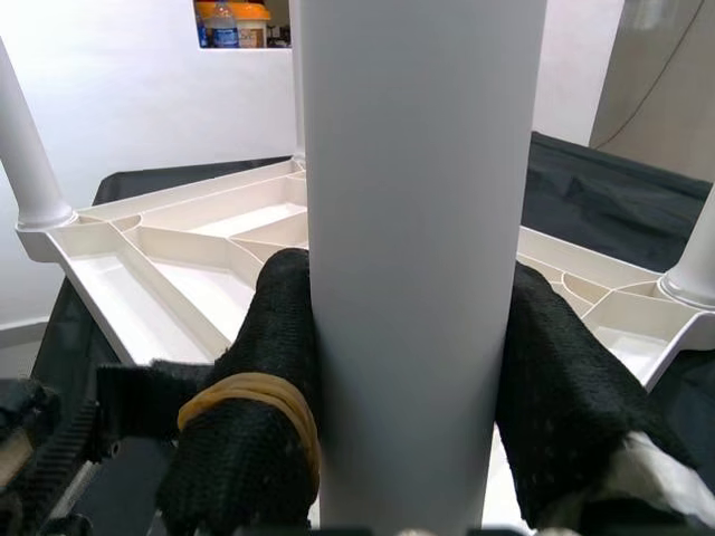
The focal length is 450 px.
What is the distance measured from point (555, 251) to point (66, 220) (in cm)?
46.0

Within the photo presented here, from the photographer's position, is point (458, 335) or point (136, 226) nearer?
point (458, 335)

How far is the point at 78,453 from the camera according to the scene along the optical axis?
95mm

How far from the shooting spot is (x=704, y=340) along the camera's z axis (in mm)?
324

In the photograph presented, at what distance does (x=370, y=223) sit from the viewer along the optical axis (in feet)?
0.20

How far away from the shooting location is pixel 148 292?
1.204 ft

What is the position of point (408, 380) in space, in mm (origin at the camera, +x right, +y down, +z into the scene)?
(8, 18, 67)

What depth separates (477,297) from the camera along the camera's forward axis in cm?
6.5

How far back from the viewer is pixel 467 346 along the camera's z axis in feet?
0.22

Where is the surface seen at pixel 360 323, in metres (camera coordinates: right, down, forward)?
(0.001, 0.009, 0.066)

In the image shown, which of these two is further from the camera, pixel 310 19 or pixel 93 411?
pixel 93 411

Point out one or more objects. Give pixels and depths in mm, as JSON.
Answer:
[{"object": "leg", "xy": [419, 222], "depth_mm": 60}]

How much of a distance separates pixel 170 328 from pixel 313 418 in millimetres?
291

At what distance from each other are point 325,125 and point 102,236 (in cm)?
43.6

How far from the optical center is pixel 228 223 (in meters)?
0.50

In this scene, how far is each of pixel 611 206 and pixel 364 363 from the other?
60.4 cm

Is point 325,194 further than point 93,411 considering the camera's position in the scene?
No

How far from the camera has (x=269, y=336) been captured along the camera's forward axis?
6.7cm
